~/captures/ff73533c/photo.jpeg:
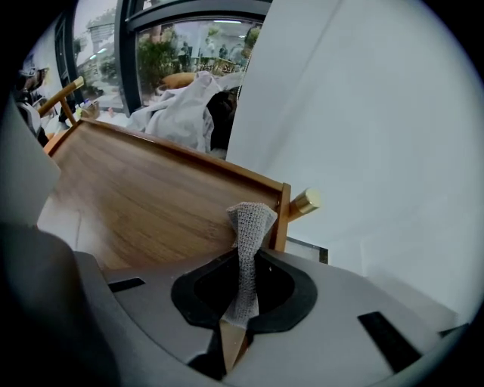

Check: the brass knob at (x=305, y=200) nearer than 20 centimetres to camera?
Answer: yes
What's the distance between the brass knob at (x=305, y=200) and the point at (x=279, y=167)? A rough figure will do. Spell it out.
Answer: twenty-four centimetres
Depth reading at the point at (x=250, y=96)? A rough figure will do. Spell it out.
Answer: twenty centimetres
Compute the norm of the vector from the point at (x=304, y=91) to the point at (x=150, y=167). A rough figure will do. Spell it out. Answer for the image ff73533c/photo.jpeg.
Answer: twenty-nine centimetres
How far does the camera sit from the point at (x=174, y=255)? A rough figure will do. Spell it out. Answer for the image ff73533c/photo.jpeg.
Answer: ten centimetres
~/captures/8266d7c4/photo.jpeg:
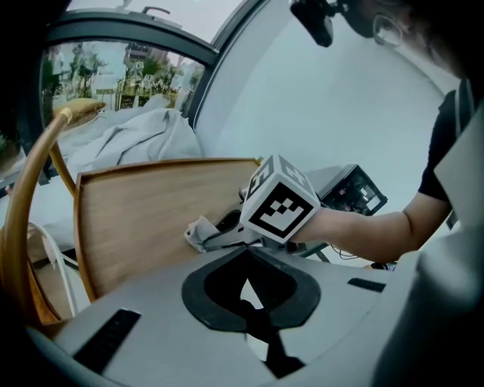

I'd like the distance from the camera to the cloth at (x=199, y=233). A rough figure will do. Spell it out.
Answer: nineteen centimetres
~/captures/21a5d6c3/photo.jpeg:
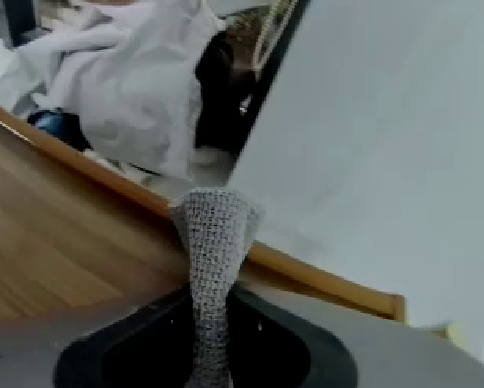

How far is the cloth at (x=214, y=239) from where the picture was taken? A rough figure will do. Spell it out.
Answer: nine centimetres
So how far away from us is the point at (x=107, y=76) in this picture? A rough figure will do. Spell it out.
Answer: twenty-six centimetres
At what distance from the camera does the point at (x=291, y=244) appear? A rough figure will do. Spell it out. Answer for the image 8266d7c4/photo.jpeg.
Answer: eighteen centimetres
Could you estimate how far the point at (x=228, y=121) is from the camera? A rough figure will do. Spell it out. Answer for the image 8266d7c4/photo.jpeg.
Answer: forty-eight centimetres
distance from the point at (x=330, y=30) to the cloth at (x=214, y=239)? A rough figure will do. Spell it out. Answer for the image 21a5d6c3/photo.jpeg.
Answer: twenty centimetres
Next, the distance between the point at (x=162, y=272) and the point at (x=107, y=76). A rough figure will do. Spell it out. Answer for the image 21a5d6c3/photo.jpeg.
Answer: twenty-eight centimetres
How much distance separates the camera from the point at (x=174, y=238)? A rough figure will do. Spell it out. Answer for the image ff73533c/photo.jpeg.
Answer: ten centimetres
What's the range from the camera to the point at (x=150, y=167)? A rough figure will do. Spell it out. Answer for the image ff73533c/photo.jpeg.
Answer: thirteen centimetres
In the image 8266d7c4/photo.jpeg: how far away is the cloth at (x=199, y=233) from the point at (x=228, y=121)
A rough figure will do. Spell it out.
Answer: fifty centimetres
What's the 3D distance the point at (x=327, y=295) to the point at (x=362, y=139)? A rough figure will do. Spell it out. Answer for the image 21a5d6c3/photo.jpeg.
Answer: eighteen centimetres
